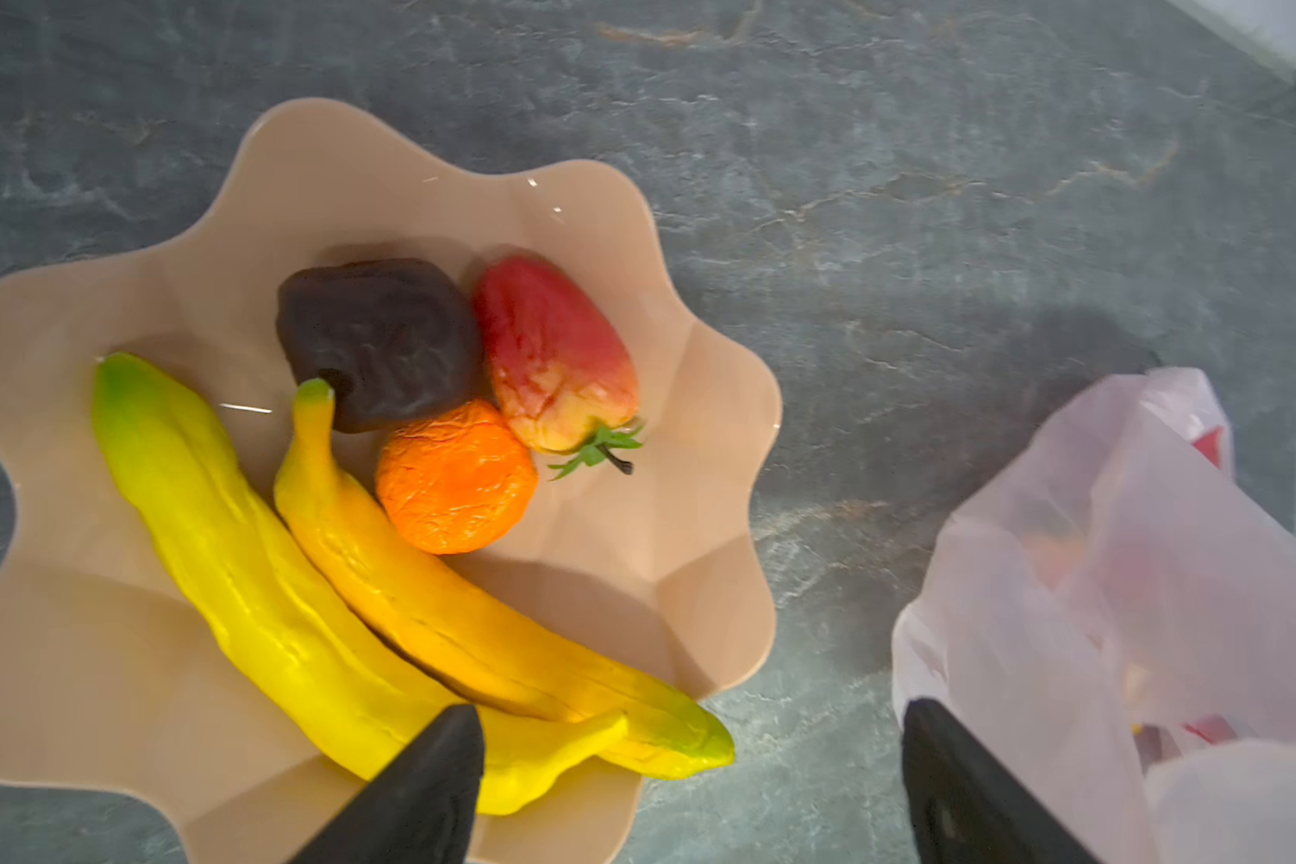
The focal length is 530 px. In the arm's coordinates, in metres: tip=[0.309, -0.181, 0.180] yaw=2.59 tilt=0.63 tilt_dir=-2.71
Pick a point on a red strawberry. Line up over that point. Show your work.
Red strawberry: pixel (556, 355)
Spot straight below the gripper: (540, 570)
Gap right in the image ≈ -0.004 m
Gap up in the image ≈ 0.083 m
Image right, in the arm's axes = (cos(yaw), sin(yaw)) = (cos(2.59), sin(2.59)) = (-0.852, 0.524)
Image up, in the arm's axes = (-sin(yaw), cos(yaw)) = (-0.524, -0.852)
Move = gap right × image right + gap up × image up = -0.004 × (-0.852, 0.524) + 0.083 × (-0.524, -0.852) = (-0.040, -0.073) m
Target = tip + move = (0.309, -0.181) + (-0.040, -0.073) = (0.269, -0.254) m
Distance to move = √((-0.040)² + (-0.073)²) = 0.083 m
Already lined up (within 0.02 m)? 0.083 ≥ 0.02, so no
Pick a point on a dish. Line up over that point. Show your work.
Dish: pixel (654, 558)
Spot straight below the gripper: (540, 570)
Gap right in the image ≈ 0.050 m
Gap up in the image ≈ 0.004 m
Image right, in the arm's axes = (cos(yaw), sin(yaw)) = (cos(2.59), sin(2.59)) = (-0.852, 0.524)
Image up, in the arm's axes = (-sin(yaw), cos(yaw)) = (-0.524, -0.852)
Move = gap right × image right + gap up × image up = 0.050 × (-0.852, 0.524) + 0.004 × (-0.524, -0.852) = (-0.045, 0.023) m
Target = tip + move = (0.309, -0.181) + (-0.045, 0.023) = (0.264, -0.158) m
Distance to move = √((-0.045)² + 0.023²) = 0.051 m
Already lined up (within 0.02 m)? 0.051 ≥ 0.02, so no
